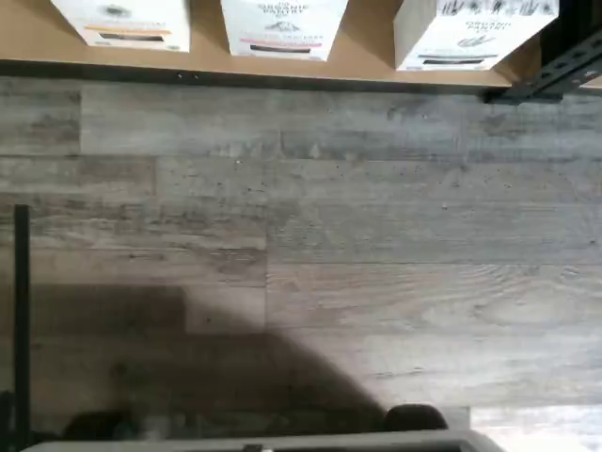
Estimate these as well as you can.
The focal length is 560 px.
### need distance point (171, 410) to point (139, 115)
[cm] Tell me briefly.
That's roughly 39.3 centimetres.

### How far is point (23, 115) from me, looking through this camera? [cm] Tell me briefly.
Somewhere near 74.8 centimetres.

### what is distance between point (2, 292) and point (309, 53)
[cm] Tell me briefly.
Approximately 49.7 centimetres.

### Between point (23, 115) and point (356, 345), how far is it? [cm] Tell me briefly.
Roughly 53.5 centimetres.

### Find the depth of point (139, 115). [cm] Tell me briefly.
That's 76.2 centimetres.

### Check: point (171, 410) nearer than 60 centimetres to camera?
Nope

